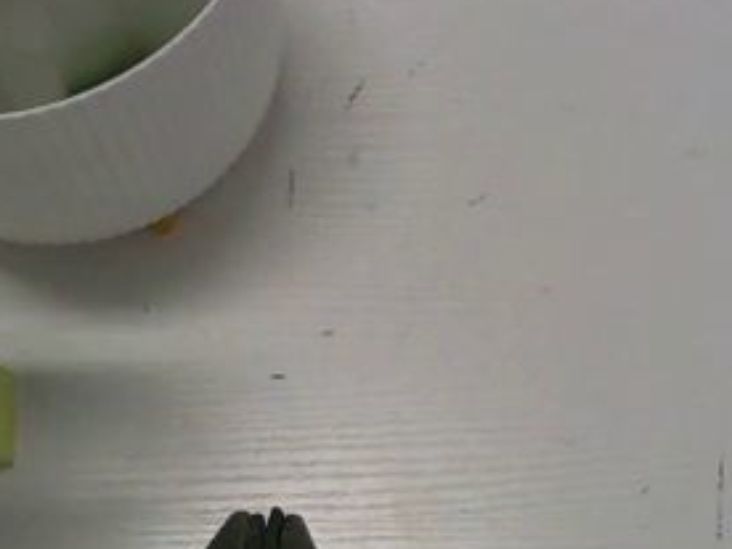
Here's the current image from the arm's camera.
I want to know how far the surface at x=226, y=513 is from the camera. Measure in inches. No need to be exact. approx. 12in
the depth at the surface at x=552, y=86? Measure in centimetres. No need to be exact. approx. 38cm
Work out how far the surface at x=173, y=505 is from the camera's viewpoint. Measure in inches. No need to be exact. approx. 12in
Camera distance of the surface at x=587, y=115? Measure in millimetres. approx. 378mm
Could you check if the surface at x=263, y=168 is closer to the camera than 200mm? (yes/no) no
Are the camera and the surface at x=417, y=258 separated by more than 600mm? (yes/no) no
